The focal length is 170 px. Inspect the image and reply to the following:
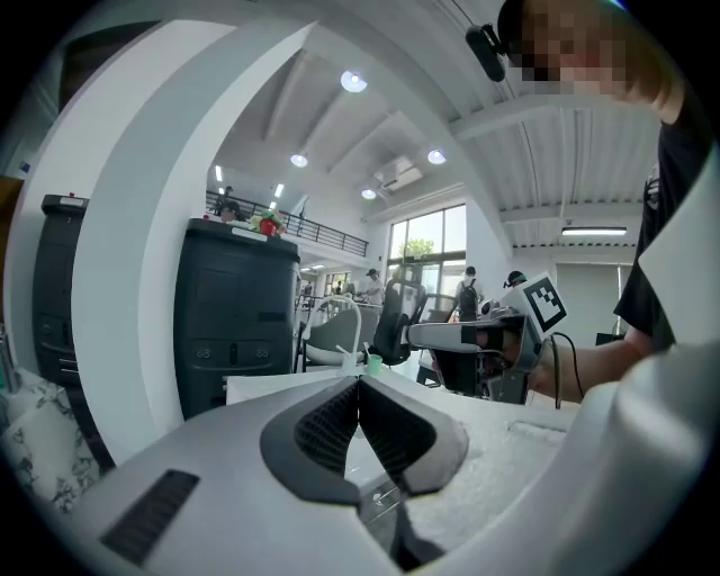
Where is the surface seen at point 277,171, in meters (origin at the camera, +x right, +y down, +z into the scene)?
(-2.808, -4.157, 4.961)

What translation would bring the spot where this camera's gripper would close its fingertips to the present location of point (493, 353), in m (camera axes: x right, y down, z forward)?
(0.142, 0.018, 0.042)

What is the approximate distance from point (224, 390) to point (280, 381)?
0.880ft

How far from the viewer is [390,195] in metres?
6.515

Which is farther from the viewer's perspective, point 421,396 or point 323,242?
point 323,242

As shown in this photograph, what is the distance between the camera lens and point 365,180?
6149 mm

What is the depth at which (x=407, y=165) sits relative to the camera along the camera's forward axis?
4.915 metres

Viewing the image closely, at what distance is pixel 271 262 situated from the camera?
67.0 cm

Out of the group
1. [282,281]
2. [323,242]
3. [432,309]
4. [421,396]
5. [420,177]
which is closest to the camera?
[421,396]

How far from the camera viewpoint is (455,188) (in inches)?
172.76

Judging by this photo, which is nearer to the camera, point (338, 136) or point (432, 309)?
point (432, 309)

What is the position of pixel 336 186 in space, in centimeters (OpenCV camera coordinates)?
(-83.7, -427.2, 636.8)

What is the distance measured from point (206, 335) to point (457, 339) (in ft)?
2.468

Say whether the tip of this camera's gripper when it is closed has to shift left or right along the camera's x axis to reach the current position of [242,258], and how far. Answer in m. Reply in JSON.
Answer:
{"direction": "left", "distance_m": 0.454}

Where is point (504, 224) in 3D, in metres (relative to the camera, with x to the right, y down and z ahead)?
(2.665, -1.181, 2.403)

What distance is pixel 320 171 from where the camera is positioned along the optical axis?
5664mm

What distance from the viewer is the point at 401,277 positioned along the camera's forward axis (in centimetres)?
136.5

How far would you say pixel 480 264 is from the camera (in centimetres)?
402.9

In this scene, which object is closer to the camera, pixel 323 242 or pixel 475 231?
pixel 475 231

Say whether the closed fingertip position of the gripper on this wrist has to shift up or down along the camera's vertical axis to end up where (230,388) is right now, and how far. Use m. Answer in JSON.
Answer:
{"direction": "down", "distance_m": 0.258}

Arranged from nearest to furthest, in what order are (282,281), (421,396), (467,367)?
(467,367) → (421,396) → (282,281)

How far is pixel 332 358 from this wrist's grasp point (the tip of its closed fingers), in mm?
982

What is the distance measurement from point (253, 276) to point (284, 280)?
0.439ft

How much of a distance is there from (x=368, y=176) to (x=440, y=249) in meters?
3.880

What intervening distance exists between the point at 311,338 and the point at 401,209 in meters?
6.873

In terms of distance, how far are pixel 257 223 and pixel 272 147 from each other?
629.6cm

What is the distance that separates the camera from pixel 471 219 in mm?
4266
